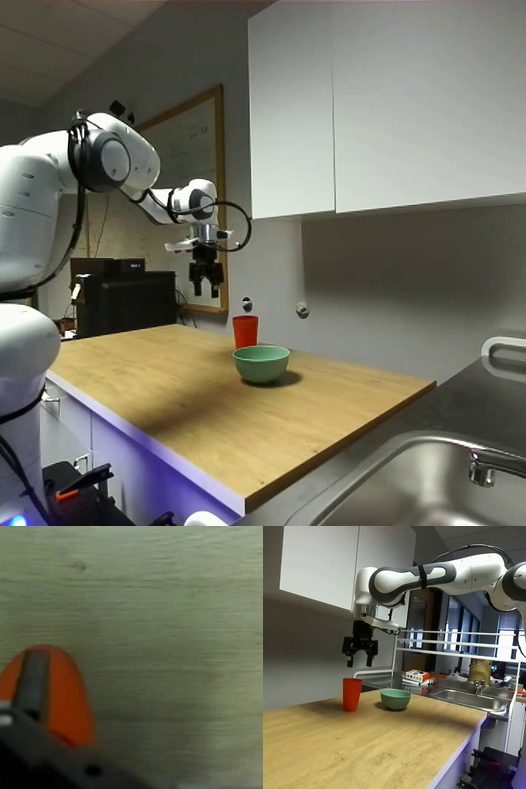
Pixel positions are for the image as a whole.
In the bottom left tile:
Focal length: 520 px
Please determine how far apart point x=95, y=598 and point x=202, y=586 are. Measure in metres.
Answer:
approx 0.074 m
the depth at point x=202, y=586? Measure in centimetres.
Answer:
The camera is 36.4 cm from point x=202, y=586.
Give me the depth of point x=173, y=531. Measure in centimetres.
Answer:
It's 34.6 cm away.
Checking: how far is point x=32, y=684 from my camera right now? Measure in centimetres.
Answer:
13.5 cm or so.
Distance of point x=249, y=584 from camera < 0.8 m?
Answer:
yes
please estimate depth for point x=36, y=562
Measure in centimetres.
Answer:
Roughly 34.6 cm from the viewpoint.
